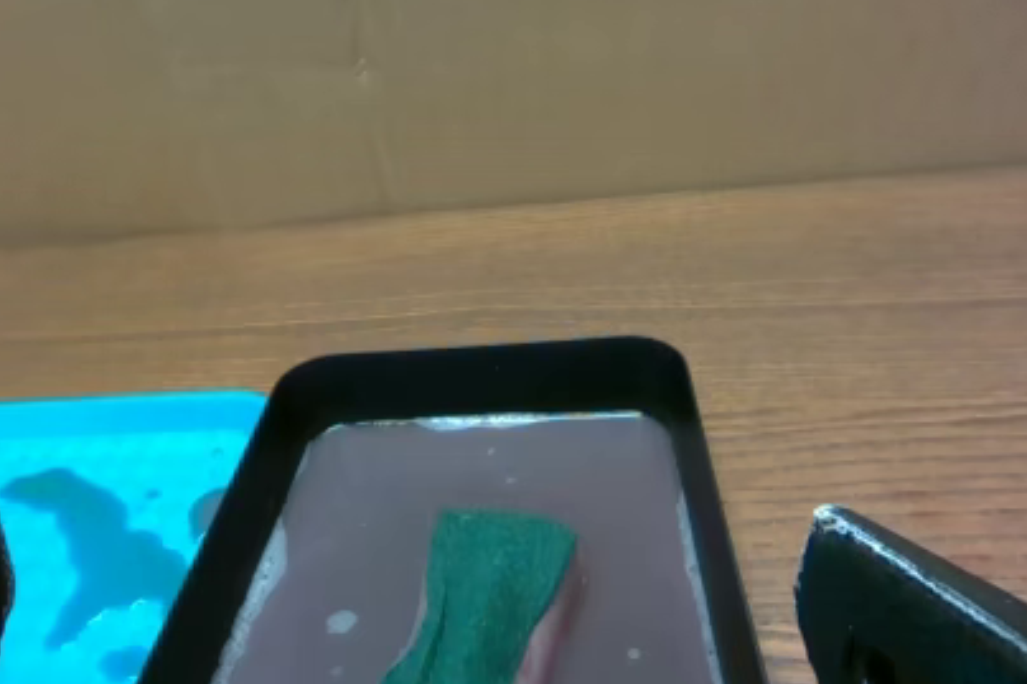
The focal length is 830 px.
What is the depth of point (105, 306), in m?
0.601
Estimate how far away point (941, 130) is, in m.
0.550
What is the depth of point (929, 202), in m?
0.527
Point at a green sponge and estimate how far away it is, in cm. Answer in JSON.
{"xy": [499, 553], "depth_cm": 29.1}
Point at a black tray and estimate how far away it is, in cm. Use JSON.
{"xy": [606, 375], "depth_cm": 38.0}
